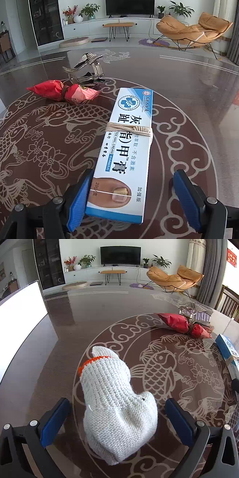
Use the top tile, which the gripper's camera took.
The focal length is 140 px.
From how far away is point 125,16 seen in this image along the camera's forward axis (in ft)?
6.982

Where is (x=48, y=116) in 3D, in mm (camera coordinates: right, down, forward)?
(-101, -6, 185)

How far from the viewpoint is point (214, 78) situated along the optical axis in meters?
0.236

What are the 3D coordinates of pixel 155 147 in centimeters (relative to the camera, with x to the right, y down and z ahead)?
(3.6, 2.8, 13.8)

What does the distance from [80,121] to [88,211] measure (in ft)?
0.366

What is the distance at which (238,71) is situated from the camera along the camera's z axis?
280 millimetres

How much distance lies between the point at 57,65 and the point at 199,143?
34.9 centimetres

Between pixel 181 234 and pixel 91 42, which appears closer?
pixel 181 234

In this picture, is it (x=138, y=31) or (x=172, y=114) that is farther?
(x=138, y=31)

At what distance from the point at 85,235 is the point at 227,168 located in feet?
0.493

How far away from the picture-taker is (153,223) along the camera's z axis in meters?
0.087

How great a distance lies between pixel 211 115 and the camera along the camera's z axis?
6.46 inches

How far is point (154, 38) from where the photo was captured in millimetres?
2160

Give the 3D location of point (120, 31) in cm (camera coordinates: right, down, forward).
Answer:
(-1.7, -157.1, 220.8)

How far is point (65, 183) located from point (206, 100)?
216 mm

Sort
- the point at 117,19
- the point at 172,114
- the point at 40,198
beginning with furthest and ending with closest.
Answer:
the point at 117,19, the point at 172,114, the point at 40,198

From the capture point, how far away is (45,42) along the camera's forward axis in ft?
8.470

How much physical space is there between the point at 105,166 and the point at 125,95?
8.5 centimetres

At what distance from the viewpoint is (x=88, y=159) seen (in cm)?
13.4

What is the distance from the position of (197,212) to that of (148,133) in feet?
0.253

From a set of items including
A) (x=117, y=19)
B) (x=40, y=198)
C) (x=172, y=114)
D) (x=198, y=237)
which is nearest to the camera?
(x=198, y=237)

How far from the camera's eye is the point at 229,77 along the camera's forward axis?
0.247 meters
